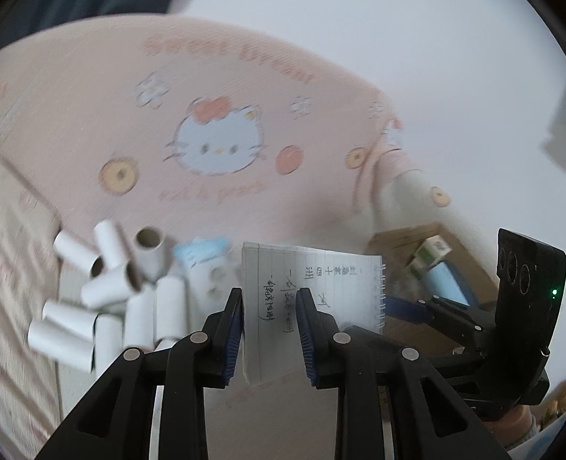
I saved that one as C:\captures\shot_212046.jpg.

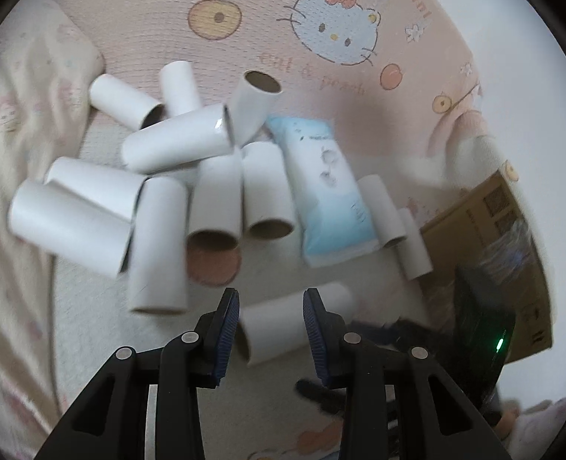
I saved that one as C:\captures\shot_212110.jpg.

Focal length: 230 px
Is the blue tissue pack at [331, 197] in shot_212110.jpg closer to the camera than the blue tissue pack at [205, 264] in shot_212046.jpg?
Yes.
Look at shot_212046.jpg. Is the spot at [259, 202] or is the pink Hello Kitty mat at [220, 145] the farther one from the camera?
The spot at [259, 202].
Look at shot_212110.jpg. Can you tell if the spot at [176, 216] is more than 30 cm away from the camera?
No.
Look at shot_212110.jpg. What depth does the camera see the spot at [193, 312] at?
16 cm.
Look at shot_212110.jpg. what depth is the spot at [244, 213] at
20 cm.
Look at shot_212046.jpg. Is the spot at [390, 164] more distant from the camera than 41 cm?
Yes.
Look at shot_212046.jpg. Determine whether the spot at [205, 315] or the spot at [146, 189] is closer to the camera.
The spot at [205, 315].
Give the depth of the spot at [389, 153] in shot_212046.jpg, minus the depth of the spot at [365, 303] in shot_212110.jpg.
31 cm.
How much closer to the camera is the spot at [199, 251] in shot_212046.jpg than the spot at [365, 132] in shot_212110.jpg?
6 cm.
